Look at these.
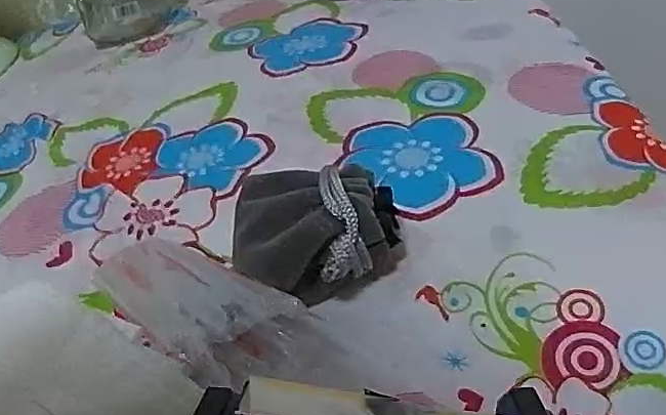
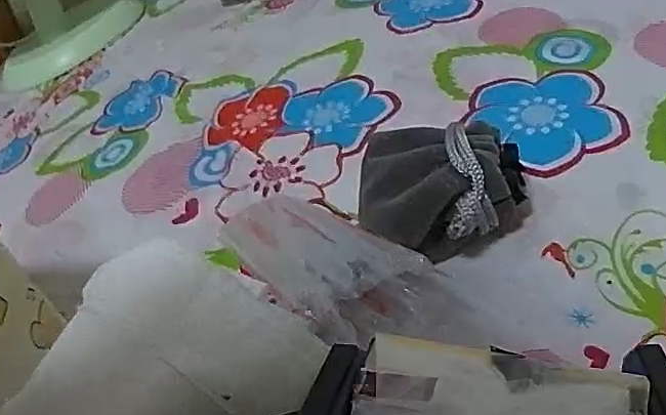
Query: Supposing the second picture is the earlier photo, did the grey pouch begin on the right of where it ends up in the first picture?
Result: Yes
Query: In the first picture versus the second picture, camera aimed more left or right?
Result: Right
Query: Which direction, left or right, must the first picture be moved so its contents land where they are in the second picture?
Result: Right
